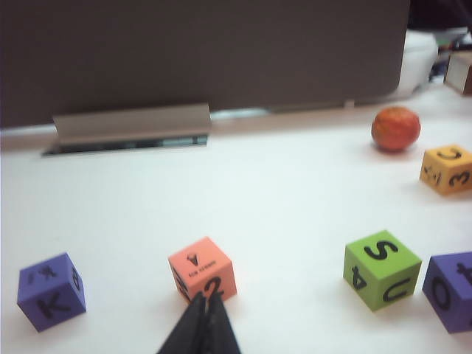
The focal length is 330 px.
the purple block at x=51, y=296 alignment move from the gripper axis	Left 0.187 m / down 0.204 m
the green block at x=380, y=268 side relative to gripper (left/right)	Right
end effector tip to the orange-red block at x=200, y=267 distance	0.256 m
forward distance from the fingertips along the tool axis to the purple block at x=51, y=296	0.163 m
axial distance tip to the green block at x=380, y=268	0.166 m
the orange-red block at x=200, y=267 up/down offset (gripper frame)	Down 0.177 m
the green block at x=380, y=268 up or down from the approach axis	Down
